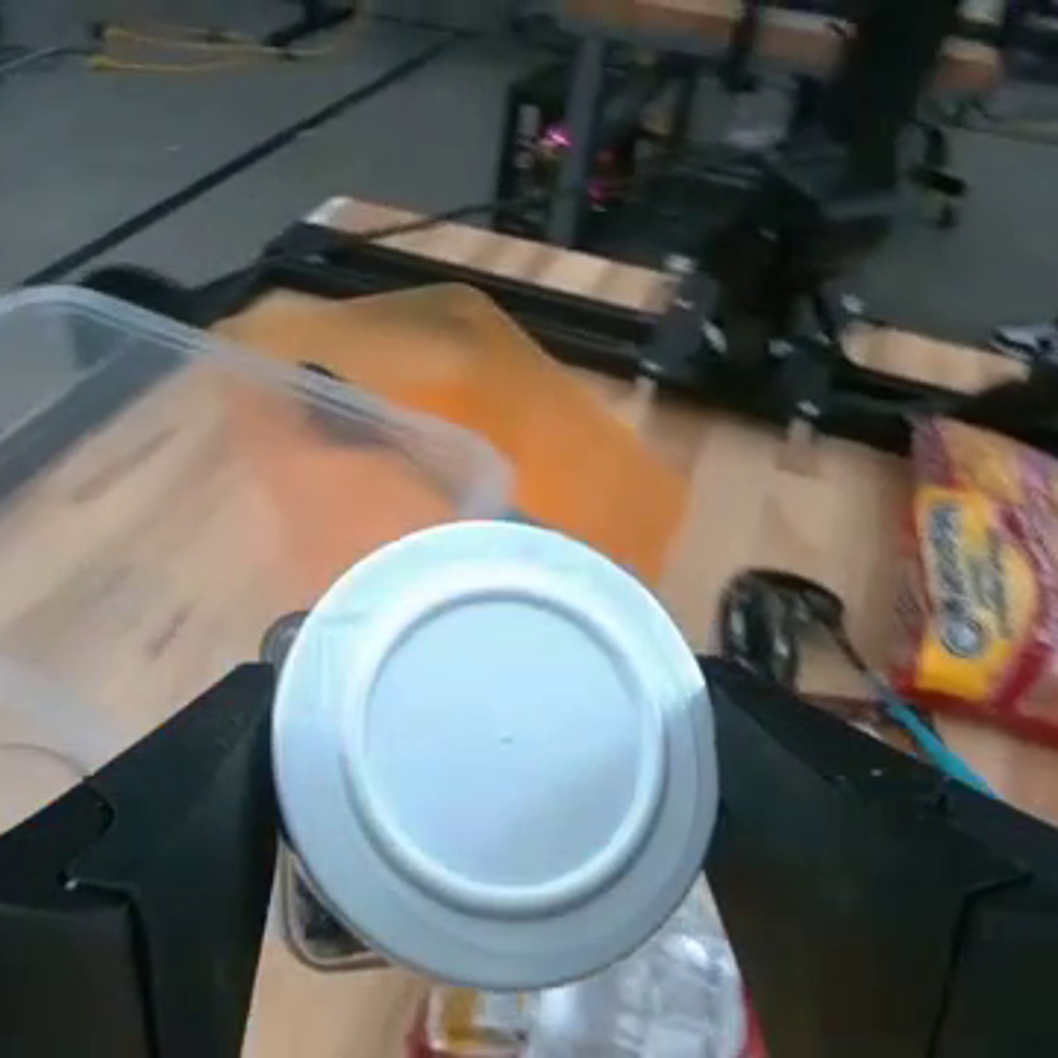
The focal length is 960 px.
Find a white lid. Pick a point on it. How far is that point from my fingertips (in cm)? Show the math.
Where the fingertips would meet: at (494, 703), depth ≈ 11.0 cm
White lid: at (495, 715), depth ≈ 9.1 cm
Ahead = object depth − fingertip depth = 9.1 − 11.0 = -1.9 cm
Right of the fingertips ≈ -0.2 cm
Down from the fingertips ≈ -0.2 cm
Straight-line distance = √(ahead² + right² + down²) = √((-1.9)² + (-0.2)² + (-0.2)²) = 1.9 cm
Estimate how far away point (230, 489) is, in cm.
57.4
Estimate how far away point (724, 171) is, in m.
2.765
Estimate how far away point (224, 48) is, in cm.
414.8
